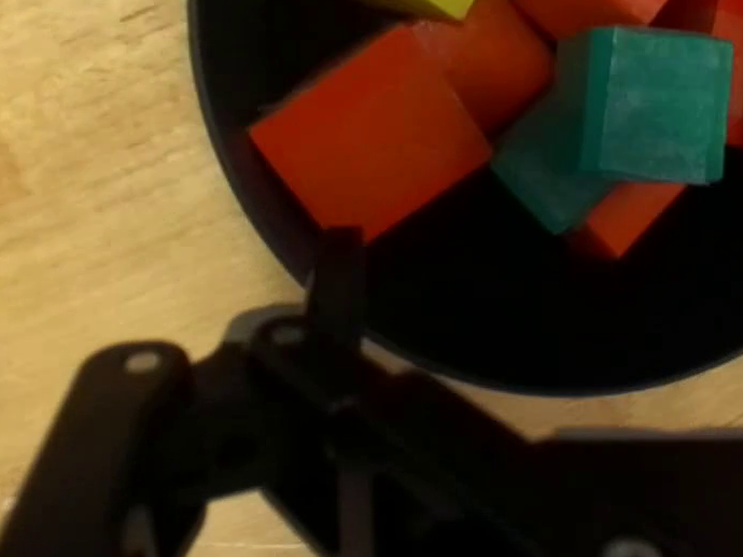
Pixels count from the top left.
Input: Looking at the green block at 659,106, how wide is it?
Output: 33 millimeters.
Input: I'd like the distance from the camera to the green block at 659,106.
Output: 175 millimeters.
